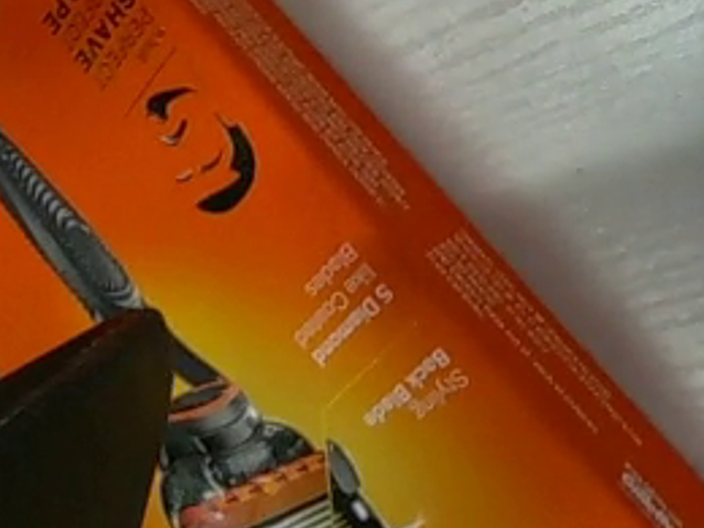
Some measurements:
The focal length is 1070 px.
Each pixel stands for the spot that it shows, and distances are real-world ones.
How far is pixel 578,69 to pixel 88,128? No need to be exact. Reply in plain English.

Approximately 9 centimeters.

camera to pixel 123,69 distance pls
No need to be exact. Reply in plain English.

Its depth is about 20 centimeters.

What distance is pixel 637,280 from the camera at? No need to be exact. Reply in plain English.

Somewhere near 18 centimeters.

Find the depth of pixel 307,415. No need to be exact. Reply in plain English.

Somewhere near 20 centimeters.

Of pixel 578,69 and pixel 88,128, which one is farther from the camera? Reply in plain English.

Farther: pixel 88,128

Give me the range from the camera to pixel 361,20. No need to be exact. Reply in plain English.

About 20 centimeters.

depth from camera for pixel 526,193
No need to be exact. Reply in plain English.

Around 19 centimeters.

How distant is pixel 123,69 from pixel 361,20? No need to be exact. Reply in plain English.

Around 4 centimeters, point to point.

